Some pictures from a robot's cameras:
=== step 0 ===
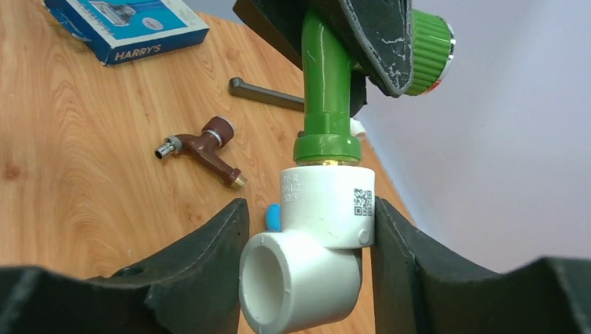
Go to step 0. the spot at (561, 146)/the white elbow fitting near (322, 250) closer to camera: The white elbow fitting near (322, 250)
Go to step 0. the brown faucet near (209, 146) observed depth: 44 cm
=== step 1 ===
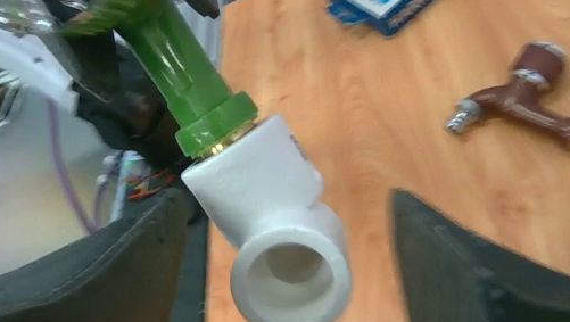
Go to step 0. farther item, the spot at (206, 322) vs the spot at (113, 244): The spot at (113, 244)
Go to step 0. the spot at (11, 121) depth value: 34 cm
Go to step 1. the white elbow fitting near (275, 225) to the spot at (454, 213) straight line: 29 cm
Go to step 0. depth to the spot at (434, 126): 65 cm
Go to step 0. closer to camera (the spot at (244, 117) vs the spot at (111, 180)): The spot at (111, 180)
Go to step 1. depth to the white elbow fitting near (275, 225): 14 cm
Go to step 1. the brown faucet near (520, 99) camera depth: 39 cm
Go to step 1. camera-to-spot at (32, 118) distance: 77 cm
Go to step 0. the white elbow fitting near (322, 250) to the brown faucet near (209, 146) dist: 35 cm
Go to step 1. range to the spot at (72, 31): 11 cm
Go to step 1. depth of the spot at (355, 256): 41 cm
